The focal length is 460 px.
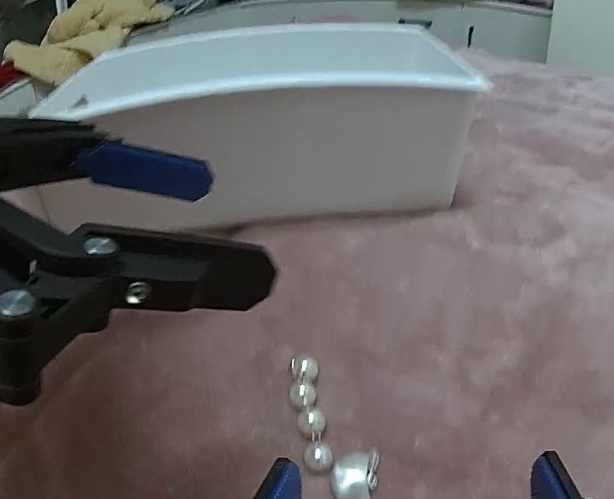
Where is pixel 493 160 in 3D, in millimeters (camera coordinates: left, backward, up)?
(-148, -348, 78)

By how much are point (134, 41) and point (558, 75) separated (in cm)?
157.6

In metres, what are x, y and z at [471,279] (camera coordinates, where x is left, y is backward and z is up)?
(-0.088, -0.232, -0.015)

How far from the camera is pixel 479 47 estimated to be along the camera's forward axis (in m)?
1.438

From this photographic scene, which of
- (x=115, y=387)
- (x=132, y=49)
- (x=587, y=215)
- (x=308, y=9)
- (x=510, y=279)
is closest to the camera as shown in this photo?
(x=115, y=387)

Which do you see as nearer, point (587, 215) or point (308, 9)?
point (587, 215)

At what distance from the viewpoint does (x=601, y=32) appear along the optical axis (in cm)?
90.8

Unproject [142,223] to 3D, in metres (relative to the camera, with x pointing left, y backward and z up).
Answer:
(0.112, -0.296, 0.021)

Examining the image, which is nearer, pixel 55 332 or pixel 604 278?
pixel 55 332

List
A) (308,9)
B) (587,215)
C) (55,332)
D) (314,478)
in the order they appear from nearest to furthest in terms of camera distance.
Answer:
(55,332) < (314,478) < (587,215) < (308,9)

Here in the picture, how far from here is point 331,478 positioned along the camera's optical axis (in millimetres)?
160

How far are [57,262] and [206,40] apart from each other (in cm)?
34.2

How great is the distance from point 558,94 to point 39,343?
0.565 m

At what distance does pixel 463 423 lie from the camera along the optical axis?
0.549 feet

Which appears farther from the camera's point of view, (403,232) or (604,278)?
(403,232)

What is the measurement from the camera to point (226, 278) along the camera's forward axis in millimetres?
118

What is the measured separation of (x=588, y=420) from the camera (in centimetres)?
15.2

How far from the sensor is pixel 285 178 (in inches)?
11.07

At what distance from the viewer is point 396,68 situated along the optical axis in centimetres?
38.8

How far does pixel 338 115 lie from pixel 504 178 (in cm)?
15.0

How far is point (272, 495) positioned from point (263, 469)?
8.4 centimetres

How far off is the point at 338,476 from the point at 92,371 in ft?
0.471

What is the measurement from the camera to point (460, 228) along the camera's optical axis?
27.1 centimetres
